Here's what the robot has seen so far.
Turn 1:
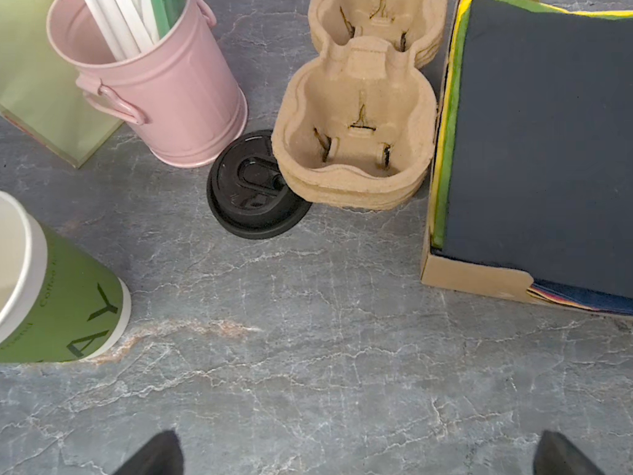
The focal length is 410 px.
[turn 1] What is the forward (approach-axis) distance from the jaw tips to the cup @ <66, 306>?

12.9cm.

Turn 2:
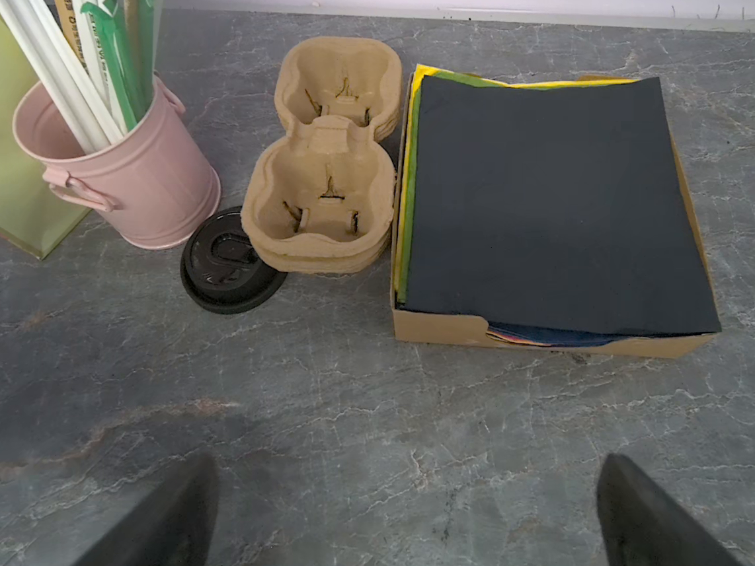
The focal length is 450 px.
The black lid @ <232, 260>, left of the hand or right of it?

Left for the black lid @ <232, 260>.

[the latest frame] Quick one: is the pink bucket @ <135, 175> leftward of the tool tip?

yes

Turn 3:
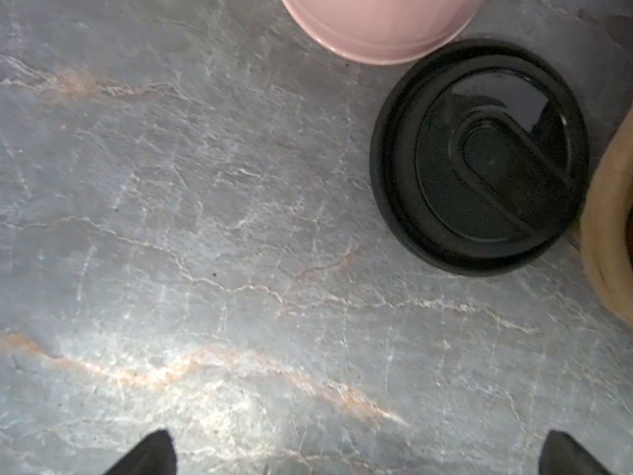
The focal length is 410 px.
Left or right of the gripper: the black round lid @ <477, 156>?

Easy: right.

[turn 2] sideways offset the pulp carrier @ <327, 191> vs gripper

Approximately 6.0cm to the left.

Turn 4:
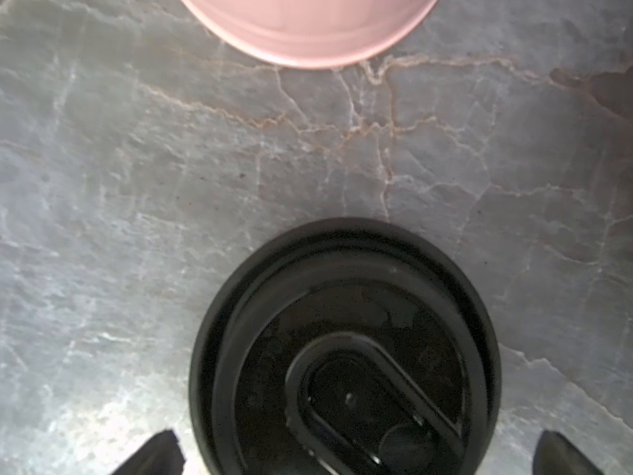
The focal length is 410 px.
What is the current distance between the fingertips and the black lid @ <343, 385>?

Around 1.8cm to the black lid @ <343, 385>.

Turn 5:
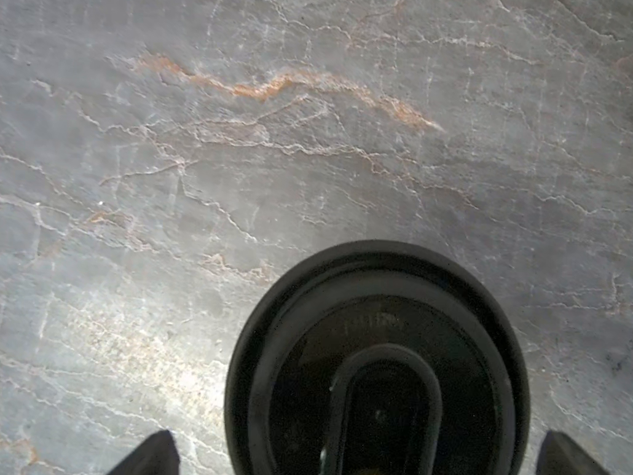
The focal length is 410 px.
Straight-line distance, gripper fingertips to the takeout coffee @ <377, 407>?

The takeout coffee @ <377, 407> is 1.9cm away.

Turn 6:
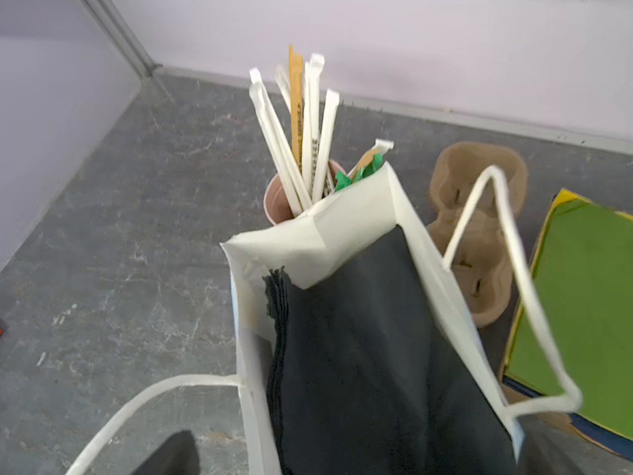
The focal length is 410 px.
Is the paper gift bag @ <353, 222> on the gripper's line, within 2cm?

no

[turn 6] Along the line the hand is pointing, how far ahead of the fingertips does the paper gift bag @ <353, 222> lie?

Approx. 17.4cm.

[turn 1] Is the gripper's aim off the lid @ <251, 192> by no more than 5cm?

no

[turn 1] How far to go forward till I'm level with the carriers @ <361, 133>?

That'd be 25.3cm.

